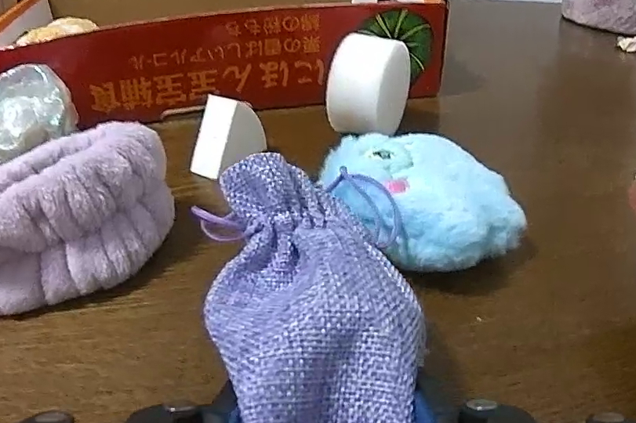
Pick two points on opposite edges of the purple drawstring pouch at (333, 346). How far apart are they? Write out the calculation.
Actual span ≈ 5.1 cm
Edges: (216, 348), (425, 345)
Span in the image = sqrt((425 - 216)^2 + (348 - 345)^2) = 209 px
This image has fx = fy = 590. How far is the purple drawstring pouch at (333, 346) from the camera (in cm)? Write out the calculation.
Depth = focal length * actual span / span in the image = 590 * 5.1 / 209 = 14.4 cm
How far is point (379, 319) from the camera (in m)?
0.138
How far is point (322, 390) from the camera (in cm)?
13.0
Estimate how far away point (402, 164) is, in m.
0.244
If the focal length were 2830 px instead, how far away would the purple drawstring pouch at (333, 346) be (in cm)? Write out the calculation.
Depth = focal length * actual span / span in the image = 2830 * 5.1 / 209 = 69.1 cm
